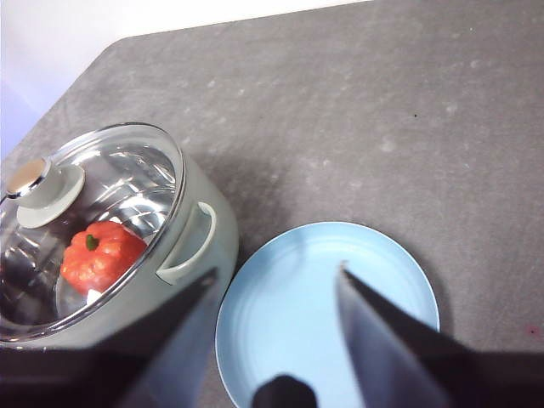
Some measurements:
Operator: Where along the depth axis is the plate seen at column 327, row 315, counting from the camera?
Robot: Roughly 362 millimeters.
Operator: Estimate the distance between the camera and point column 233, row 176.
Robot: 521 millimeters, roughly.
Operator: Point column 424, row 115 is how far from the camera?
Robot: It's about 467 millimeters away.
Operator: Point column 331, row 93 is how far from point column 233, row 176?
Robot: Roughly 187 millimeters in a straight line.
Operator: What's the range from the camera to point column 111, row 296?
Robot: The depth is 292 millimeters.
